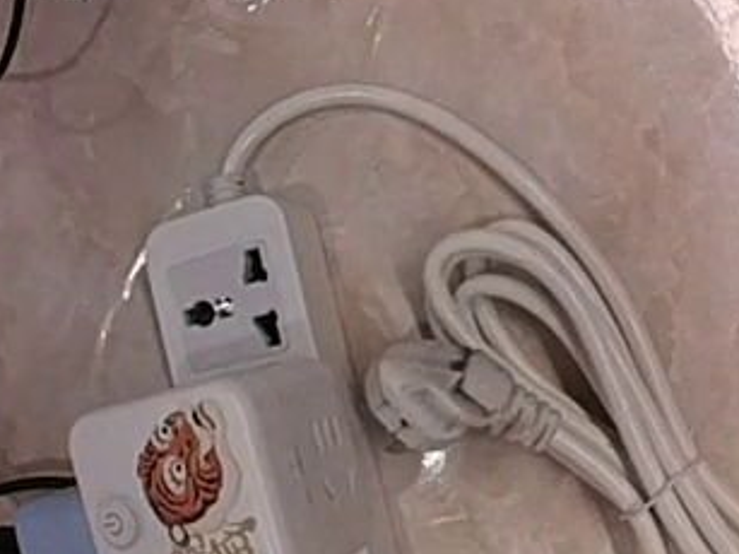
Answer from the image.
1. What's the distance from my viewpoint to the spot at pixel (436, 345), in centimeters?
24.4 cm
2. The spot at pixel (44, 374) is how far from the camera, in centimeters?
30.5 cm
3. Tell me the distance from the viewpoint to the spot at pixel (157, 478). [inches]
7.6 in
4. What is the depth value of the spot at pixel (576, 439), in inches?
9.5 in
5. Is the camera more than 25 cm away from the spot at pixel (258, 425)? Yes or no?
No
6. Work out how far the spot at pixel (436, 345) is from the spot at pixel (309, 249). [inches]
2.0 in
